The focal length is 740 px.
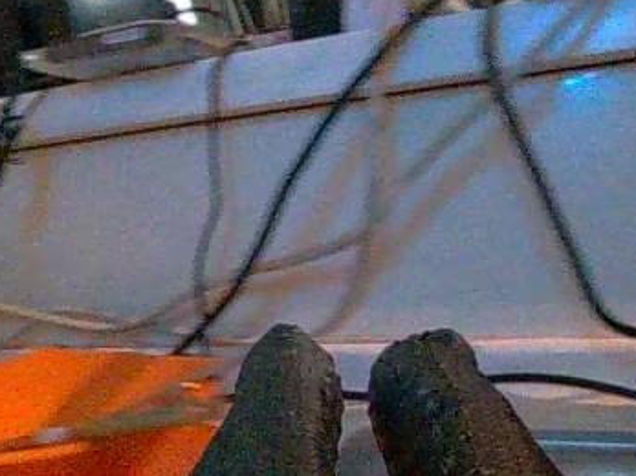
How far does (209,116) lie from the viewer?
1.585 feet

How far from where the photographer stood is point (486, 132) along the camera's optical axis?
42.0 cm

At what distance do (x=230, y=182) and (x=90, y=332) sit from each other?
15.9cm

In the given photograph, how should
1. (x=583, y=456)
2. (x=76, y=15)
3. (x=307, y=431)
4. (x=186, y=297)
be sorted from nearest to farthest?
1. (x=307, y=431)
2. (x=583, y=456)
3. (x=186, y=297)
4. (x=76, y=15)

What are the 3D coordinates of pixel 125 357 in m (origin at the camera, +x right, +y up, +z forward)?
(-0.109, -0.068, 0.415)

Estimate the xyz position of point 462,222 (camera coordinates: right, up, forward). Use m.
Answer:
(0.084, 0.008, 0.433)

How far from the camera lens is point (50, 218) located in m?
0.547

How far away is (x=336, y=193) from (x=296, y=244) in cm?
4.3

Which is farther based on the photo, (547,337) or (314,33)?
(314,33)

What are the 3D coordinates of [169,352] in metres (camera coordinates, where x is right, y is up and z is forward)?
(-0.100, -0.078, 0.496)

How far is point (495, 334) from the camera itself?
43.7cm

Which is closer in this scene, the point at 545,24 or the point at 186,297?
the point at 545,24

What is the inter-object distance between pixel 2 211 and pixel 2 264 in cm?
4.1

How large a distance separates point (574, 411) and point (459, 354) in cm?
34.0

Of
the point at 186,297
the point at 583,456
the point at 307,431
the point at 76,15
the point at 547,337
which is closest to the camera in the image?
the point at 307,431

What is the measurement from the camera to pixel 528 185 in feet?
1.367

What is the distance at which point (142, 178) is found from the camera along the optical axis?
0.511 meters

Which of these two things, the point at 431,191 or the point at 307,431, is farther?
the point at 431,191

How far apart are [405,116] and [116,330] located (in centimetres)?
25.3

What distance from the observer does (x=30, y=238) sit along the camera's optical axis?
21.93 inches

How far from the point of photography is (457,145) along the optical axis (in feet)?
1.396

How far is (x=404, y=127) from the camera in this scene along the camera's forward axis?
0.435 m

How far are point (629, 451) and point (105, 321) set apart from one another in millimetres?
357
